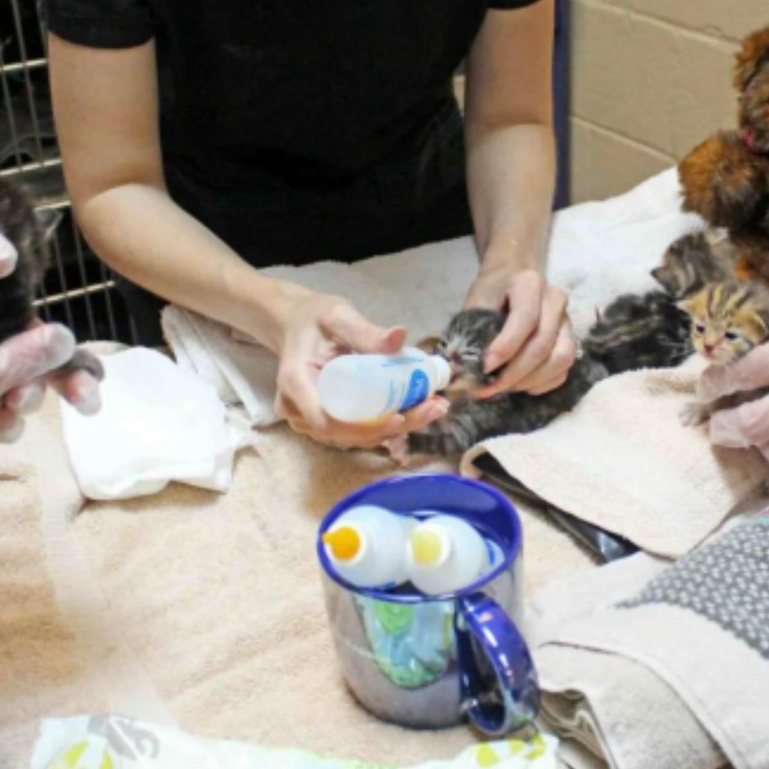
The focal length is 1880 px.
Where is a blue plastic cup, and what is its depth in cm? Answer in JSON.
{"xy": [442, 629], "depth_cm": 112.8}
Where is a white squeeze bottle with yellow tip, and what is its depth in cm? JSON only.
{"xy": [379, 384], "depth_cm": 128.1}
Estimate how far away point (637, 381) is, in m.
1.457
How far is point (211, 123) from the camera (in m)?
1.653
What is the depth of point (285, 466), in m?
1.442
